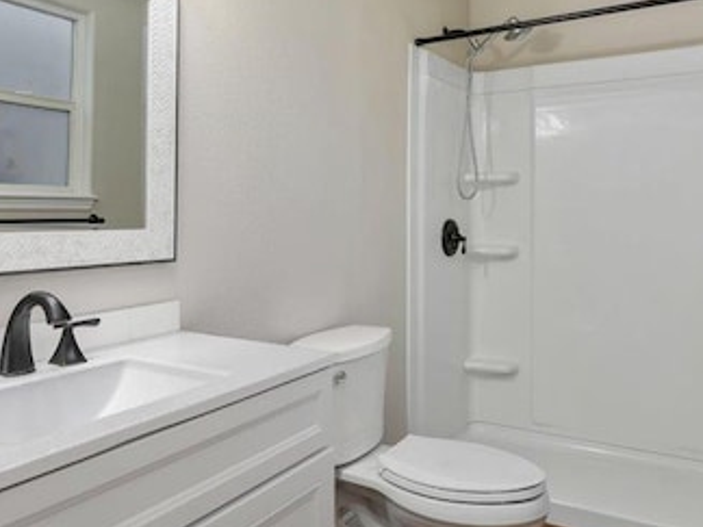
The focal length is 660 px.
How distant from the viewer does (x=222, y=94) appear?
5.65ft

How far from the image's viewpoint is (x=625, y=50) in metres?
2.87

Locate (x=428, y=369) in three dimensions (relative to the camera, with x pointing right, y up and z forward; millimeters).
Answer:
(319, -431, 2771)

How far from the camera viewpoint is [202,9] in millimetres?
1652

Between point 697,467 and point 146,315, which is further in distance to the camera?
point 697,467

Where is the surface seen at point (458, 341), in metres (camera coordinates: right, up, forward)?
(0.49, -0.35, 3.07)

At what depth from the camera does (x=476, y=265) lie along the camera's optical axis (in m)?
3.19

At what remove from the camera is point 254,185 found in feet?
6.09

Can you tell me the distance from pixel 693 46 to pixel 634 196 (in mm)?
662

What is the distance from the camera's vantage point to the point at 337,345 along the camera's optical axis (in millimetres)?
1963

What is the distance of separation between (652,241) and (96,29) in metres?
2.35

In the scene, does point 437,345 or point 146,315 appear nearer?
point 146,315

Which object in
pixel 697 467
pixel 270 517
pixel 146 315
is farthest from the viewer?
pixel 697 467

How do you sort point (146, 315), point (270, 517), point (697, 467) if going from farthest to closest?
point (697, 467)
point (146, 315)
point (270, 517)

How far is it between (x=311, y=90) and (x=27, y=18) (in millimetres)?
957

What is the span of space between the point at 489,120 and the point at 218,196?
5.87ft

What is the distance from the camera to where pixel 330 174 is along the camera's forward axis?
219 cm

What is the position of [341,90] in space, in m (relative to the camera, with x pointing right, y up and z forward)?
(-0.03, 0.60, 2.22)

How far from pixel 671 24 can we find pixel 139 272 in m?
2.49

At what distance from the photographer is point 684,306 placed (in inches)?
108

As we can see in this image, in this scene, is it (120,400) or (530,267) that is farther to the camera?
(530,267)

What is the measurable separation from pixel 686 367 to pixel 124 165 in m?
2.37

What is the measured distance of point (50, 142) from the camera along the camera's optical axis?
1.33 metres
